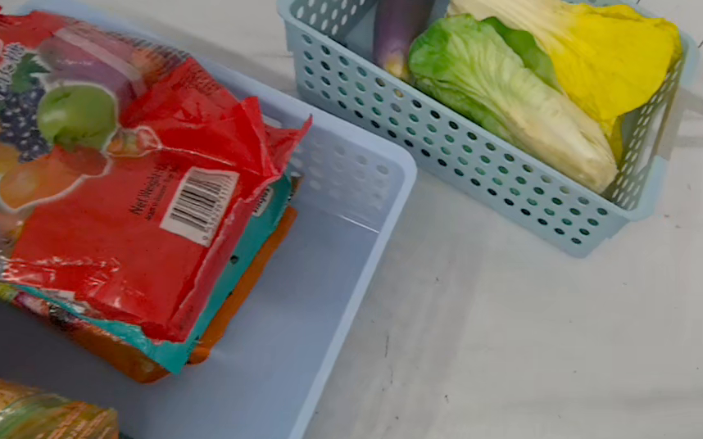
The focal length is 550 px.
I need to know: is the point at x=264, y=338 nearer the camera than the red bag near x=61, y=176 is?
No

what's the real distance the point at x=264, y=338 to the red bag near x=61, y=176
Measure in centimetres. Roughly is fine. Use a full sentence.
The vector from the point at x=264, y=338 to the red bag near x=61, y=176 has a length of 15 cm.

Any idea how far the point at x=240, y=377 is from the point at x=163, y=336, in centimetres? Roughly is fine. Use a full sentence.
In the real scene, the point at x=240, y=377 and the point at x=163, y=336 are separated by 10 cm, point to point.

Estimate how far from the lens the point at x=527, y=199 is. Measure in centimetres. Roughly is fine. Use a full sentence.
Relative to the camera, the point at x=527, y=199 sits at a depth of 40 cm.

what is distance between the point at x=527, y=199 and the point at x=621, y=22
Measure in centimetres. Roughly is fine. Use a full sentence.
The point at x=621, y=22 lies at a distance from the point at x=527, y=199 of about 15 cm.

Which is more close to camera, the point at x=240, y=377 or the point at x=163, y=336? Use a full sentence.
Of the point at x=163, y=336 and the point at x=240, y=377, the one nearer the lens is the point at x=163, y=336.

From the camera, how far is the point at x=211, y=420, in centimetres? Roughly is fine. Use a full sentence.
From the lens, the point at x=211, y=420 is about 36 cm away.

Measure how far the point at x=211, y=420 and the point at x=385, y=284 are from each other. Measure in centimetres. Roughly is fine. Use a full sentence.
The distance separating the point at x=211, y=420 and the point at x=385, y=284 is roughly 13 cm.

